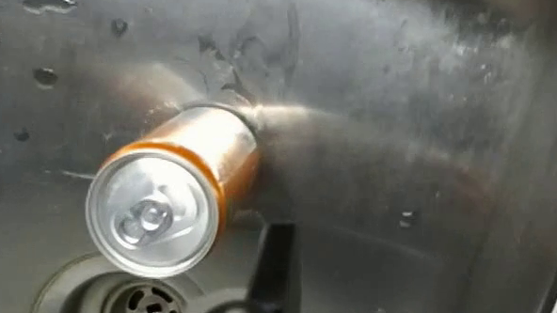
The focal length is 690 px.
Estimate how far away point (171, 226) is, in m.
0.27
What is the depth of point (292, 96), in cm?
35.1
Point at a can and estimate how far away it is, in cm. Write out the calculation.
Position in the image: (170, 186)
Opposite edges: (117, 151), (226, 222)
Size in the image = √((226 - 117)² + (222 - 151)²) = 130 px
Real size ≈ 5.0 cm
Distance = focal length · real size / size in the image = 690 · 5.0 / 130 = 26.5 cm
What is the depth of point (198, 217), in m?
0.27
